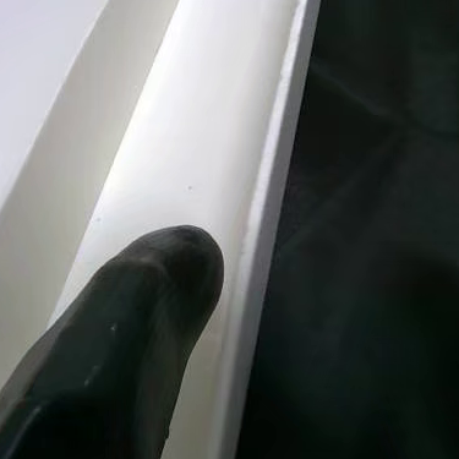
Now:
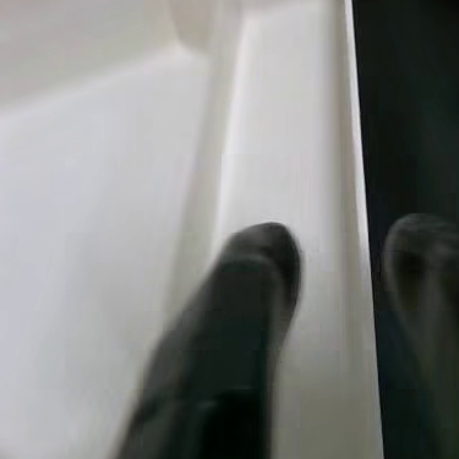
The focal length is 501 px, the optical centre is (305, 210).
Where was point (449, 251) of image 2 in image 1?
on the gripper
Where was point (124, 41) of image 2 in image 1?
out of view
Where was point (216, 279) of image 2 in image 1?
on the gripper
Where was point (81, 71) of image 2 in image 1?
out of view
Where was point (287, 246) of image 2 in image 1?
on the gripper
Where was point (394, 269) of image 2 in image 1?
on the gripper
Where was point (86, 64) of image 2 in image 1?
out of view
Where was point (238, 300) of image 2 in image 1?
on the gripper
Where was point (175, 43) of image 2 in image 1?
out of view
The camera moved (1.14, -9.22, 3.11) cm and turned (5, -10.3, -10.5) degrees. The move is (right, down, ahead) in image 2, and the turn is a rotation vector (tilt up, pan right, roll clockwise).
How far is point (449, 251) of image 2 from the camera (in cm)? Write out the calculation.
Match in image 1: it moves with the camera, so can't triangulate
Estimated depth ≈ 8.1 cm
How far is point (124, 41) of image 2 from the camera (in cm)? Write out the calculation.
Match in image 1: out of view, so can't triangulate
Estimated depth ≈ 24.6 cm
